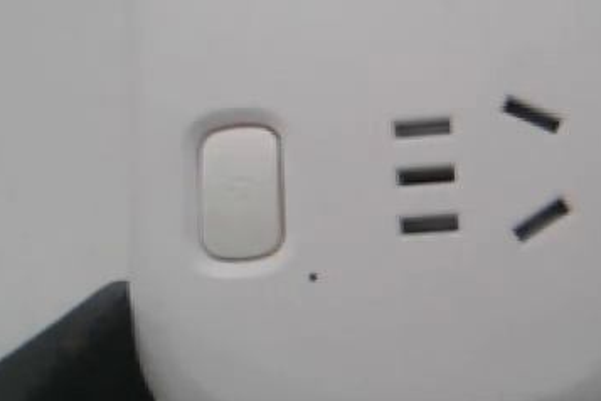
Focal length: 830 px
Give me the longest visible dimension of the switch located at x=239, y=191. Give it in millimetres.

17 millimetres.

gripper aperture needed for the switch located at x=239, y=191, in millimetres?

11 millimetres.

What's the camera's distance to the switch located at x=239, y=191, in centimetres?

10.6 centimetres.

